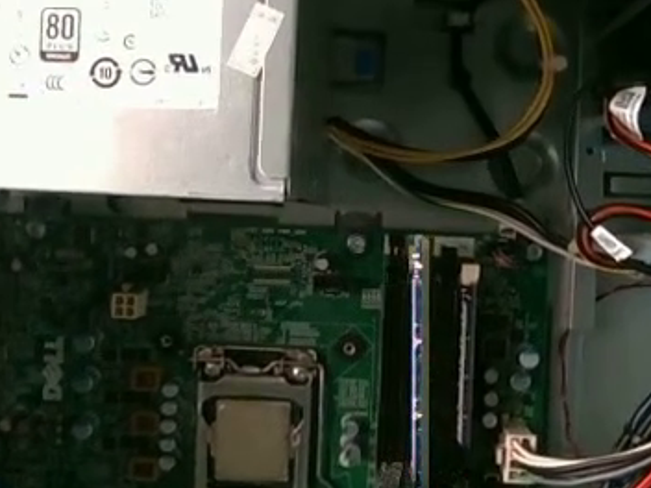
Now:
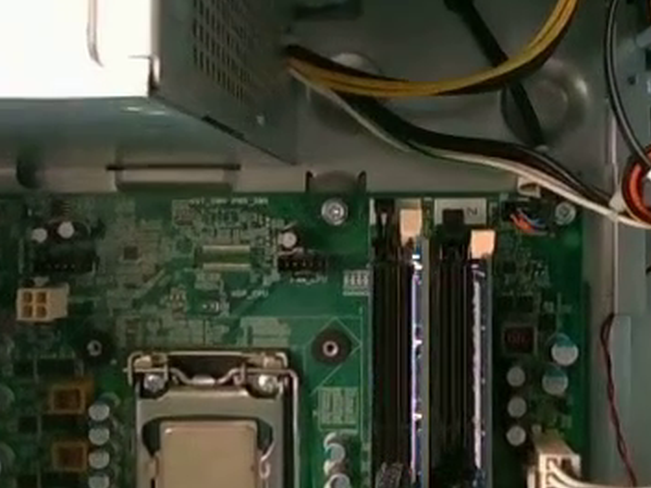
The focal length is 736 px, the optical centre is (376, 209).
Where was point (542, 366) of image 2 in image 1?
[512, 369]
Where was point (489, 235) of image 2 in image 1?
[475, 268]
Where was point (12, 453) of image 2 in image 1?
[98, 420]
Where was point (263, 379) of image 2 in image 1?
[297, 370]
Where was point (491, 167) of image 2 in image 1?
[479, 214]
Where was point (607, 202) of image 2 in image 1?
[566, 246]
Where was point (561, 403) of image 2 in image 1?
[525, 398]
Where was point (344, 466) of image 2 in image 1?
[357, 439]
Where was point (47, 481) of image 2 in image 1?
[123, 443]
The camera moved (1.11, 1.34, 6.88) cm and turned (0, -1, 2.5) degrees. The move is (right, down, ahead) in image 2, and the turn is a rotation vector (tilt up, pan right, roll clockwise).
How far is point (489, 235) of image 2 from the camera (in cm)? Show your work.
Match in image 1: (475, 268)
Lens distortion: small
Without the rotation = (475, 268) rotated by (0, 1, -2.5) degrees = (491, 263)
Disparity in y = 263 - 235 = 28 px
Pixels from centre = 263 - 209 = 54 px
Depth = (focal length × move down - pixels from centre × move ahead) / disparity = (736 × 1.34 - 54 × 6.88) / 28 = (986.24 - 371.52) / 28 = 614.72 / 28 = 22.0 cm
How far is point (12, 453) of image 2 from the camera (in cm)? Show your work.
Match in image 1: (98, 420)
Lens distortion: small
Without the rotation = (98, 420) rotated by (0, 1, -2.5) degrees = (122, 430)
Disparity in x = 122 - 12 = 110 px
Pixels from centre = 122 - 376 = -254 px
Depth = (focal length × move right - pixels from centre × move ahead) / disparity = (736 × 1.11 - (-254) × 6.88) / 110 = (816.96 - (-1747.52)) / 110 = 2564.48 / 110 = 23.3 cm
